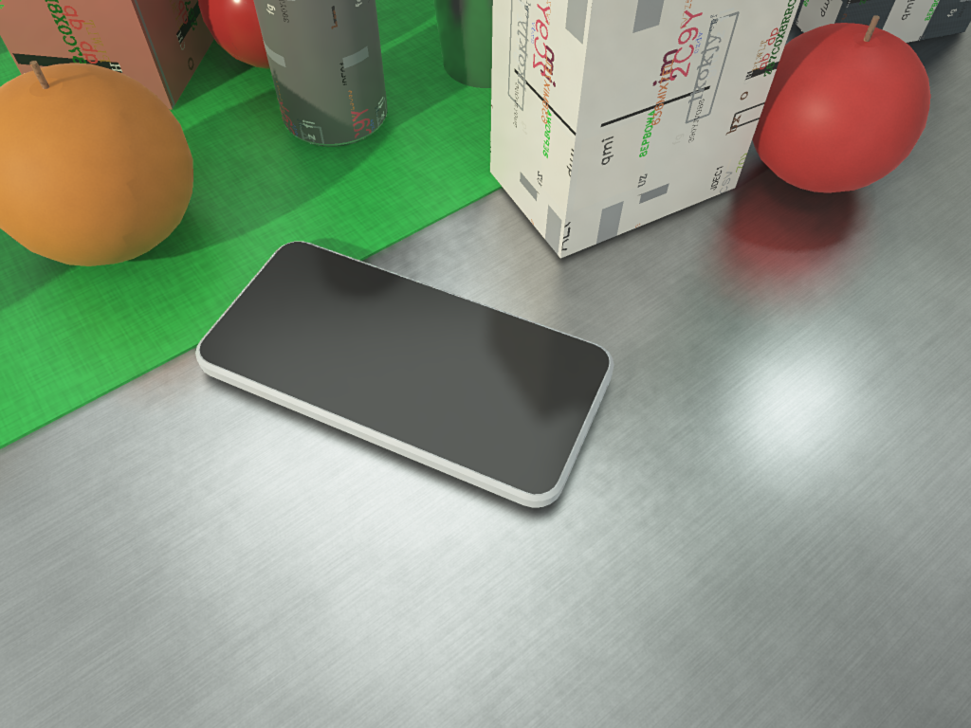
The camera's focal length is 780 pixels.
(1) Please tell me the depth of the phone at (412,370) as seen from the camera.
Solution: 29.8 centimetres
(2) Order the point at (317,9) and the point at (486,99) by distance to the camera: which is closest?
Solution: The point at (317,9)
(3) Let me know the depth of the point at (319,468).
Solution: 28.4 centimetres
(4) depth of the point at (115,192)
Solution: 29.3 centimetres
(5) Camera-wise, the point at (301,384) or the point at (620,269), which is closer?
Solution: The point at (301,384)
(6) What's the depth to the point at (630,107)?
Solution: 29.3 centimetres
